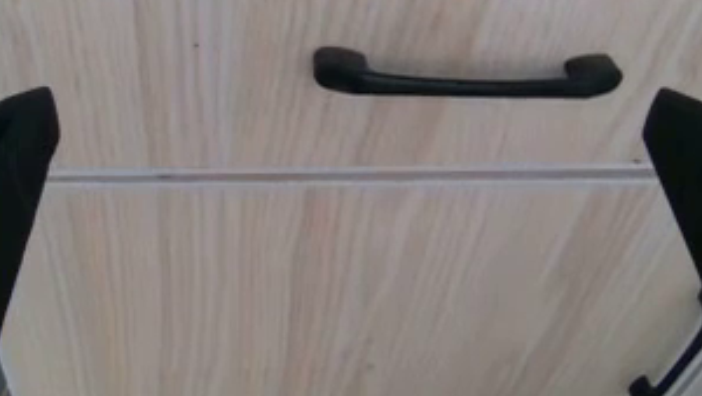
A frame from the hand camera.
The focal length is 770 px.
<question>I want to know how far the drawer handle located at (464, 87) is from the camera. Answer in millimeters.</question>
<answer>288 mm.</answer>
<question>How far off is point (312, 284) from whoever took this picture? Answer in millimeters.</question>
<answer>395 mm.</answer>
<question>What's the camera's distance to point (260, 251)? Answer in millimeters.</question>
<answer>371 mm.</answer>
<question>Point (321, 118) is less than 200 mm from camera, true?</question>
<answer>Nope.</answer>
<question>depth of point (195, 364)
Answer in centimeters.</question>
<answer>44.1 cm.</answer>
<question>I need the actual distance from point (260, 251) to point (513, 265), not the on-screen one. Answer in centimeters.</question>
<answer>13.1 cm.</answer>
